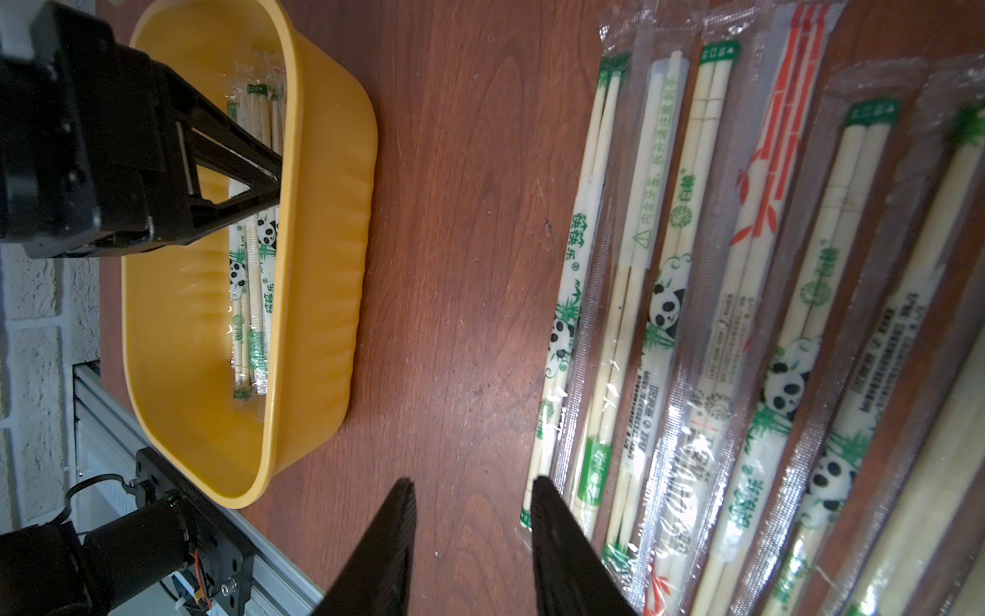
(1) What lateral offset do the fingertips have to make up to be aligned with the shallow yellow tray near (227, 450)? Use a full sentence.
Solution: To line the gripper up with the shallow yellow tray near (227, 450), it needs to move 6.4 inches left.
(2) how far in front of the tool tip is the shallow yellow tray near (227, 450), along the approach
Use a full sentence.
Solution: Counting only the direction the gripper points, the shallow yellow tray near (227, 450) is ahead of the jaw tips by 3.7 inches.
